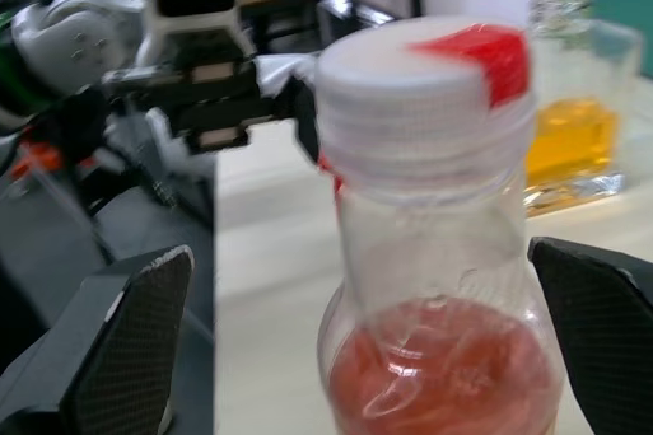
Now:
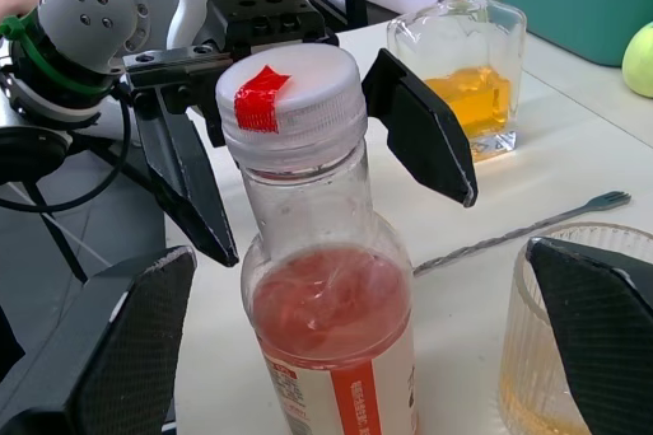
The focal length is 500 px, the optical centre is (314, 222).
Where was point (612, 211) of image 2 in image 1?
out of view
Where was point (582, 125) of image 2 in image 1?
out of view
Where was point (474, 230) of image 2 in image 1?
hidden
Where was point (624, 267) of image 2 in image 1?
on the gripper
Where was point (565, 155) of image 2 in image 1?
out of view
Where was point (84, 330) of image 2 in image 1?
on the gripper
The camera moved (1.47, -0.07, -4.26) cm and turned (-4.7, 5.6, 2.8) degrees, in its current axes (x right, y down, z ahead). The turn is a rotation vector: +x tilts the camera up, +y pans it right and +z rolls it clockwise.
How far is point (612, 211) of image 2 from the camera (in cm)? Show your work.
Match in image 1: out of view, so can't triangulate
Depth by eye ~ 34.6 cm
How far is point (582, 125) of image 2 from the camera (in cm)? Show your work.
Match in image 1: out of view, so can't triangulate
Depth by eye ~ 44.0 cm
